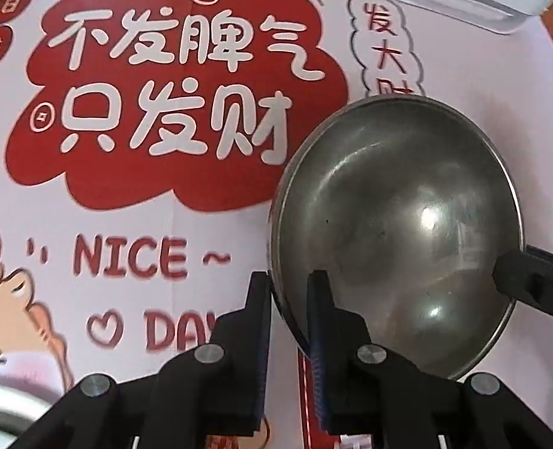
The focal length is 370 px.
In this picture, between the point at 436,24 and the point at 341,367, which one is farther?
the point at 436,24

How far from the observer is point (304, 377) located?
0.28 metres

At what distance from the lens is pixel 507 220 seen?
0.14 m

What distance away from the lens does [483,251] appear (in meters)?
0.14

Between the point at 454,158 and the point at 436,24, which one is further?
the point at 436,24

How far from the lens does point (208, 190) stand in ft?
0.97

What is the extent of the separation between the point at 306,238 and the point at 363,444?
9.56 inches

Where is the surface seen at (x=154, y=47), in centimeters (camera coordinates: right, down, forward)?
(-12.0, -16.9, 31.4)

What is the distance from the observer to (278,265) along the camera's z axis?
0.12m

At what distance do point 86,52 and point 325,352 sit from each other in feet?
1.16

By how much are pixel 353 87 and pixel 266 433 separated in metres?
0.33

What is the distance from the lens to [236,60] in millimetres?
328

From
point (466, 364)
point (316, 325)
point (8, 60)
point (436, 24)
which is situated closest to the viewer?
point (316, 325)

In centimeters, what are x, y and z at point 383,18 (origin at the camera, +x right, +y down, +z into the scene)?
(13.1, -24.7, 38.4)

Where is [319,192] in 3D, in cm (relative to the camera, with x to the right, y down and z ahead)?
(1.6, -1.2, 13.1)

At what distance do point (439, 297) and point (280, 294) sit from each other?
0.07 metres

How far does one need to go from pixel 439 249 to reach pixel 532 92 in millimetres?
454

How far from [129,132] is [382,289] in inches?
9.72

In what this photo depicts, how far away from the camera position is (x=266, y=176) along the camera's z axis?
0.31 meters

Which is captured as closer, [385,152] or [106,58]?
[385,152]

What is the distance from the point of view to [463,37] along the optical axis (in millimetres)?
410

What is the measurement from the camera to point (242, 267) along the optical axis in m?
0.29

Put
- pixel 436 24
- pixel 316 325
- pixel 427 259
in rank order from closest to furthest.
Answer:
pixel 316 325 < pixel 427 259 < pixel 436 24
